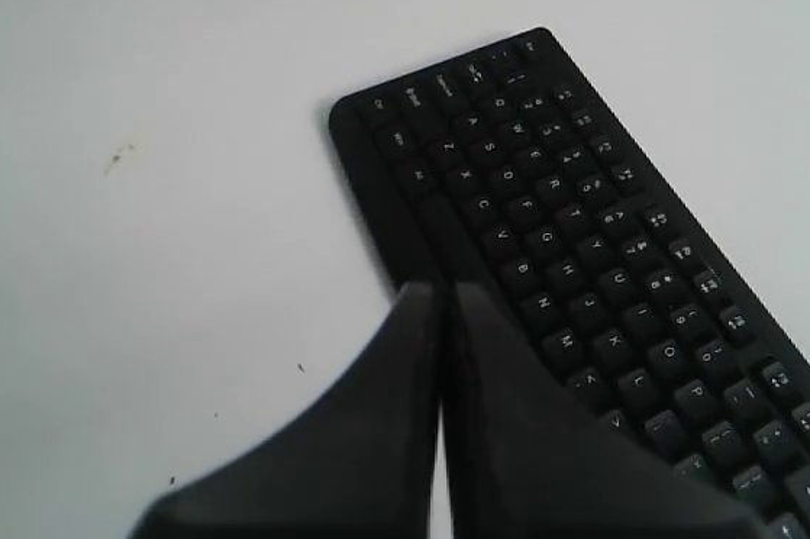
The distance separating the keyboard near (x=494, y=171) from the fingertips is 24.6 cm.
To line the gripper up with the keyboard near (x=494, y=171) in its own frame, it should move 3.2 cm right and 5.2 cm down.
